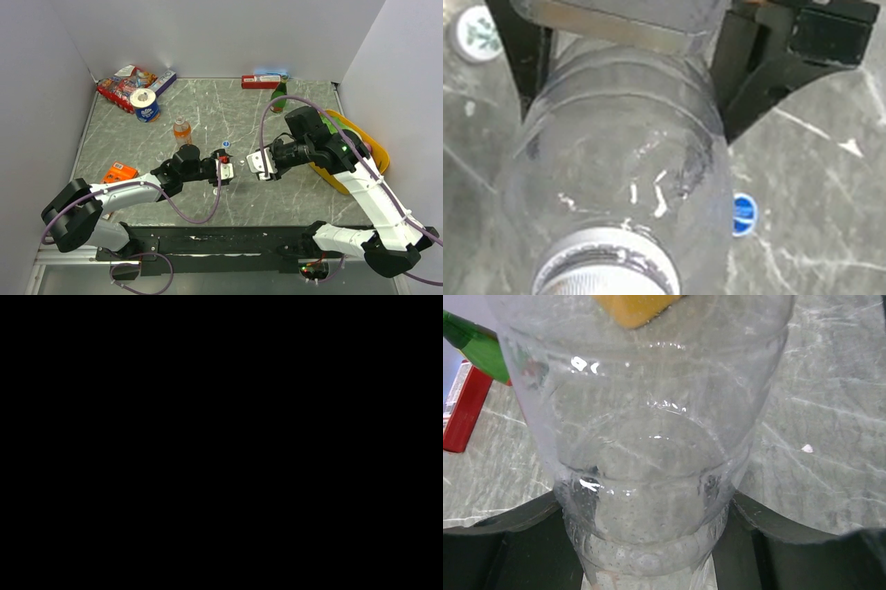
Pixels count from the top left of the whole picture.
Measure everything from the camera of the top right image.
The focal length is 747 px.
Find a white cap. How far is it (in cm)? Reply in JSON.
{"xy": [470, 31], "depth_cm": 40.5}
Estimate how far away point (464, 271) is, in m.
0.43
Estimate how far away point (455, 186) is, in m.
0.42
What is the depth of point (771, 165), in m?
0.53
